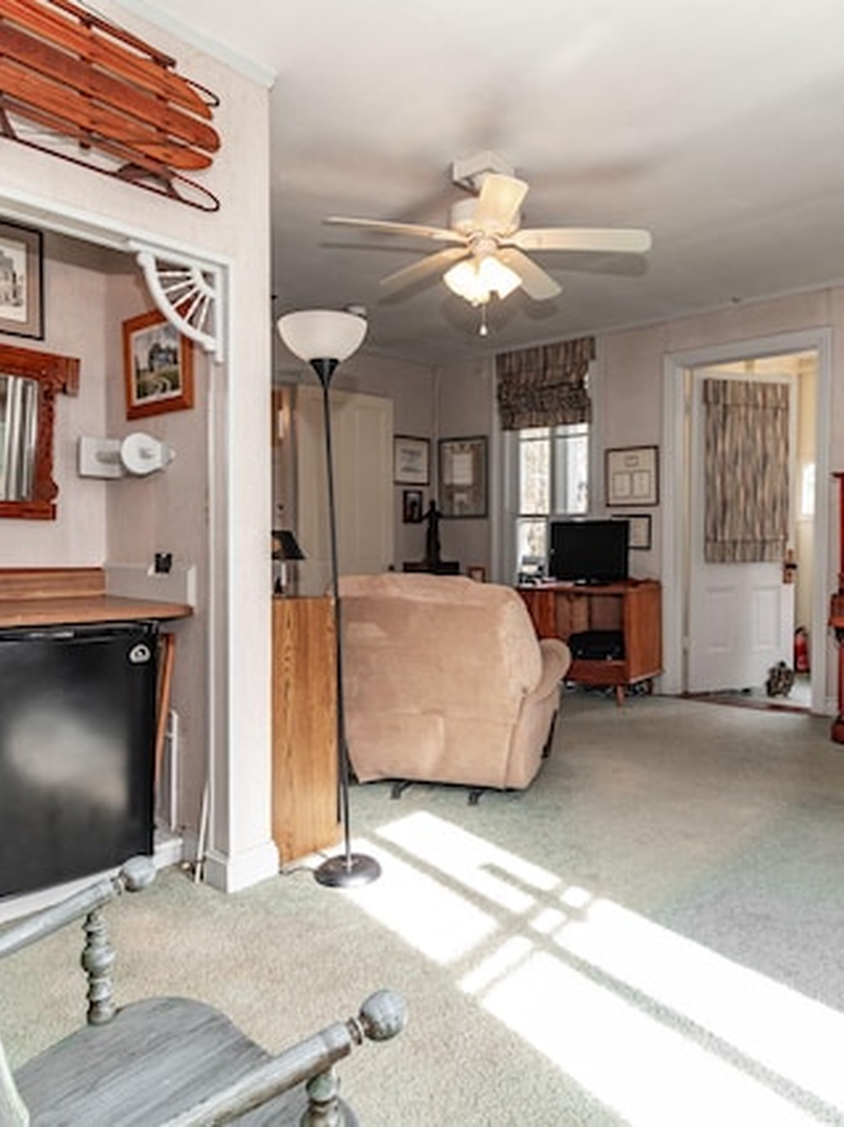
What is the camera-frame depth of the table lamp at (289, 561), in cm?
423.0
